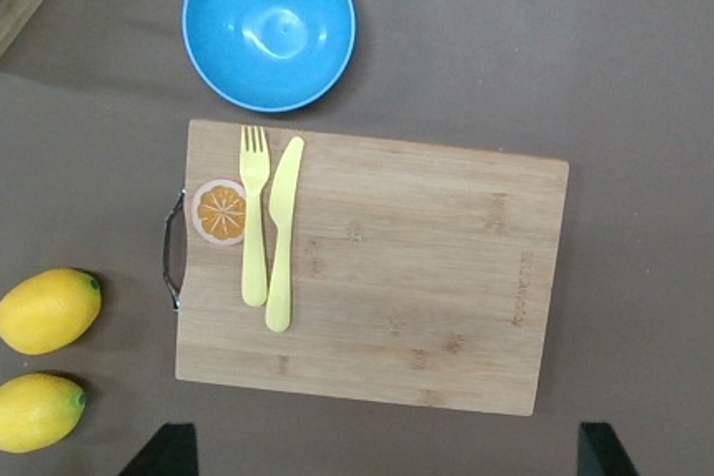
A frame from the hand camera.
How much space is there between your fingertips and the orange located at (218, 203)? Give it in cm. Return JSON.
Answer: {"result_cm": 43.2}
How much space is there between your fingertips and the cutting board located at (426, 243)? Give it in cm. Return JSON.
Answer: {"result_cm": 40.3}
